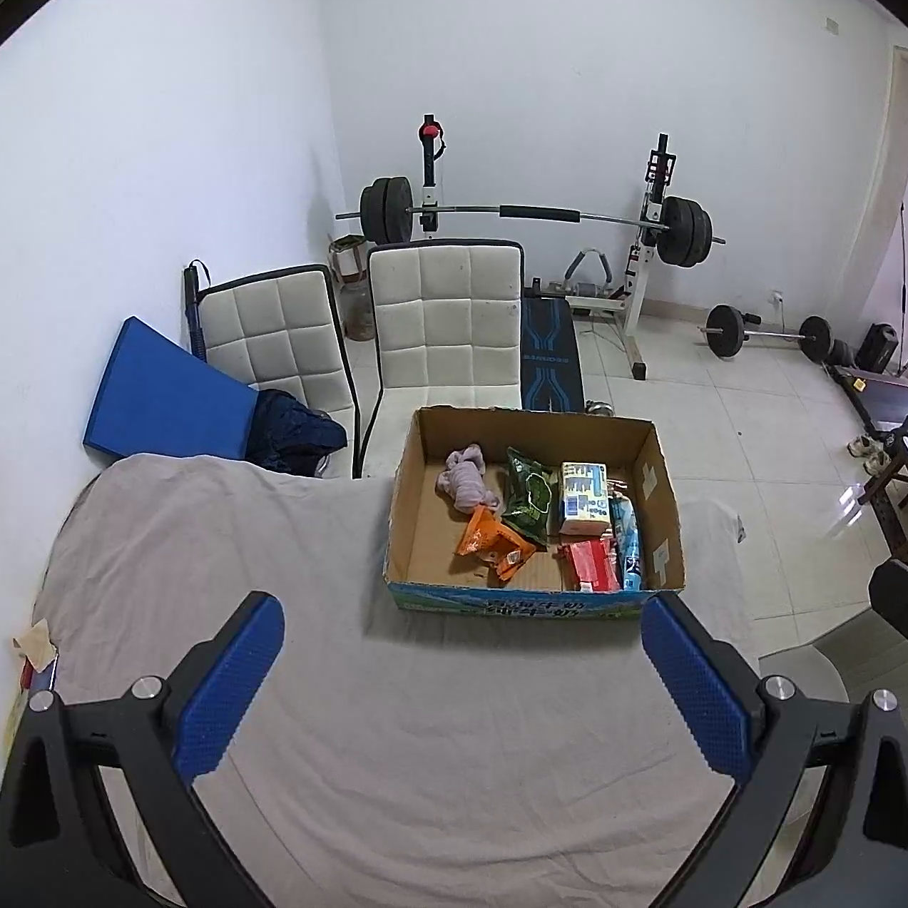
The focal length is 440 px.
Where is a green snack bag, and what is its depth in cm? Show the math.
Pixel: (529, 481)
Endpoints: (506, 495), (552, 500)
Apparent size = √((552 - 506)² + (500 - 495)²) = 46 px
True size ≈ 6.6 cm
Distance = focal length · true size / apparent size = 440 · 6.6 / 46 = 63.1 cm
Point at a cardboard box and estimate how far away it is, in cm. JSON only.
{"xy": [426, 516], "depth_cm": 64.1}
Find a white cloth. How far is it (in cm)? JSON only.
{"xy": [406, 758], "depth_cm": 42.1}
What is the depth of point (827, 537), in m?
1.35
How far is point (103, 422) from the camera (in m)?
0.69
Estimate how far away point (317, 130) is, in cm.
146.9
